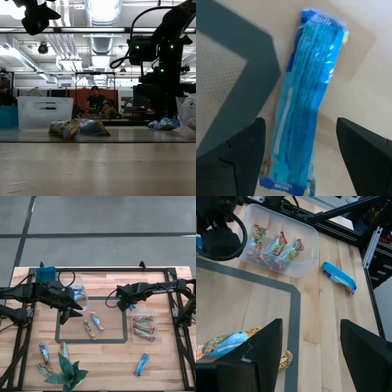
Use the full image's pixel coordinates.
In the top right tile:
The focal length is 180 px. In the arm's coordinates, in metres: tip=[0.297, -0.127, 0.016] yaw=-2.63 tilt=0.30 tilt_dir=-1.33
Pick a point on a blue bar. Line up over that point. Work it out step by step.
Blue bar: pixel (307, 98)
Spot straight below the gripper: (305, 126)
Error right in the picture ≈ 0.001 m
Error up in the picture ≈ 0.018 m
Picture right, in the arm's axes = (cos(yaw), sin(yaw)) = (cos(-2.63), sin(-2.63)) = (-0.872, -0.490)
Picture up, in the arm's axes = (-sin(yaw), cos(yaw)) = (0.490, -0.872)
Move = error right × picture right + error up × picture up = 0.001 × (-0.872, -0.490) + 0.018 × (0.490, -0.872) = (0.008, -0.016) m
Goal = tip + move = (0.297, -0.127) + (0.008, -0.016) = (0.305, -0.143) m
Length of the move = √(0.008² + (-0.016)²) = 0.018 m
Lined up to begin with (within 0.02 m)? 0.018 < 0.02, so yes
